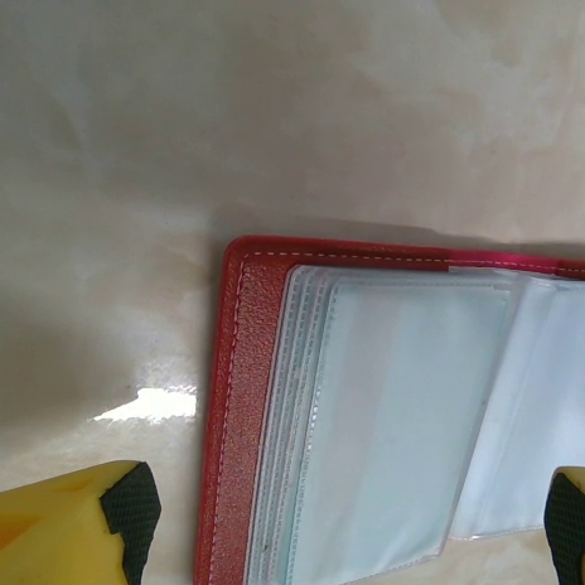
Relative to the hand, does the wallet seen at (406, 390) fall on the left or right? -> Right
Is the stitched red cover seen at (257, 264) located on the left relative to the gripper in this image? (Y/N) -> Y
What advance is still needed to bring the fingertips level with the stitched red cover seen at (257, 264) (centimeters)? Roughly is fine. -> Around 3 centimeters
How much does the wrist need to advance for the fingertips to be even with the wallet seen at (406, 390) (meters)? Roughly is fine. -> Around 0.04 meters
